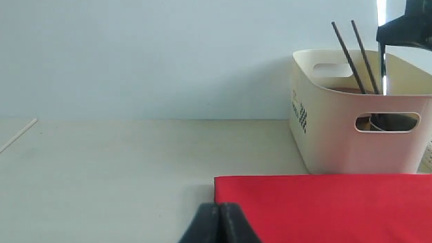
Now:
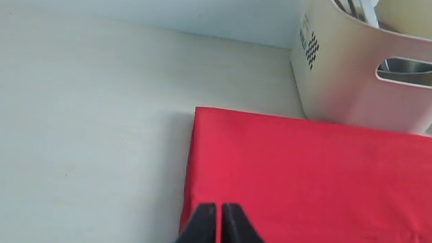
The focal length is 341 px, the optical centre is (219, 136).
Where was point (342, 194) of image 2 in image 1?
[349, 232]
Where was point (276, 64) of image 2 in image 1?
[278, 133]
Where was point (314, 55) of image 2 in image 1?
[305, 121]
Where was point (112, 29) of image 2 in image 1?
[138, 127]
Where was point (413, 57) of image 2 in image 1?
[381, 111]
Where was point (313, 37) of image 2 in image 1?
[301, 107]
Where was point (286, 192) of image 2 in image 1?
[300, 237]
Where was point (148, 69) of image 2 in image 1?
[170, 153]
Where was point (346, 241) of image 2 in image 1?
out of view
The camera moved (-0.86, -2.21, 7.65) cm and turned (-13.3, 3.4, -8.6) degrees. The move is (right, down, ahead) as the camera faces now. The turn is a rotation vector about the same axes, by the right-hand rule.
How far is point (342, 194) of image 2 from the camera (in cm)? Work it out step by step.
In image 1: (349, 232)
Lens distortion: small
Without the rotation = (349, 232) rotated by (13.3, -3.4, 8.6) degrees = (312, 165)
Disparity in x = 312 − 342 = -30 px
Pixels from centre = 312 − 219 = 93 px
Depth = (focal length × move right − pixels from centre × move ahead) / disparity = (341 × (-0.86) − 93 × 7.65) / (-30) = (-293.26 − 711.45) / (-30) = -1004.71 / (-30) = 33.5 cm
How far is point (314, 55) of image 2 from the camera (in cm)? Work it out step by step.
In image 1: (305, 121)
Lens distortion: small
Without the rotation = (305, 121) rotated by (13.3, -3.4, 8.6) degrees = (294, 52)
Disparity in x = 294 − 314 = -20 px
Pixels from centre = 294 − 219 = 75 px
Depth = (focal length × move right − pixels from centre × move ahead) / disparity = (341 × (-0.86) − 75 × 7.65) / (-20) = (-293.26 − 573.75) / (-20) = -867.01 / (-20) = 43.4 cm
